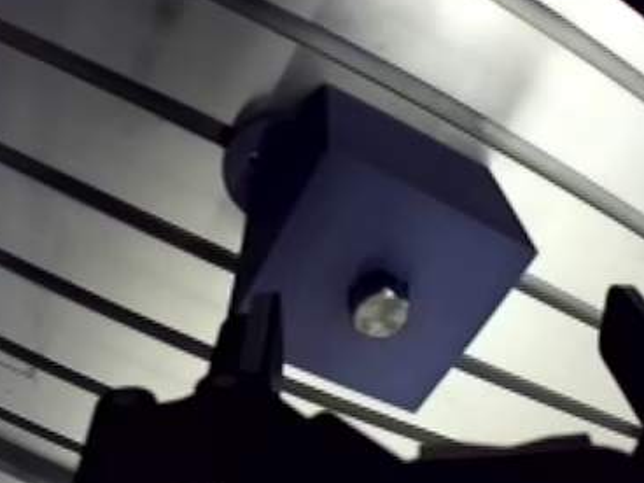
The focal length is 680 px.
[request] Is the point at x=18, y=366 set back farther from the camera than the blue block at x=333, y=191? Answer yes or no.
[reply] Yes.
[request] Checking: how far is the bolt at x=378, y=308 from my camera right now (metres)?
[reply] 0.203 metres.
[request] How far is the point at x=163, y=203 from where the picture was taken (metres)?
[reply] 0.272 metres.
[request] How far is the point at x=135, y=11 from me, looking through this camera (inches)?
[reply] 9.2 inches.
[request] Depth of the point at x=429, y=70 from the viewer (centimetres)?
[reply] 24.5 centimetres.
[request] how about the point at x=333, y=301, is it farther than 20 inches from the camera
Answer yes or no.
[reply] No.
